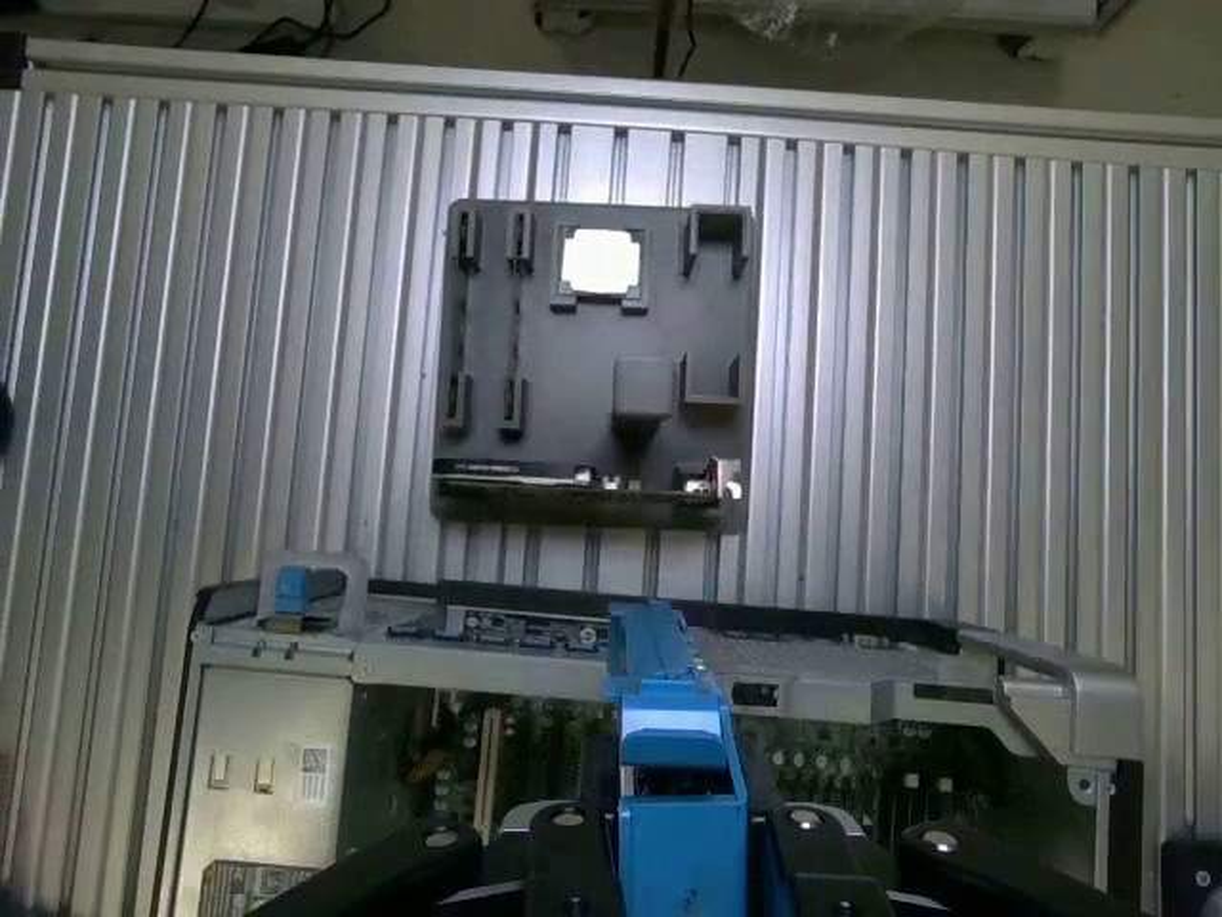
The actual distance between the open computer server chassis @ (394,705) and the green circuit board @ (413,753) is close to 4.7 cm.
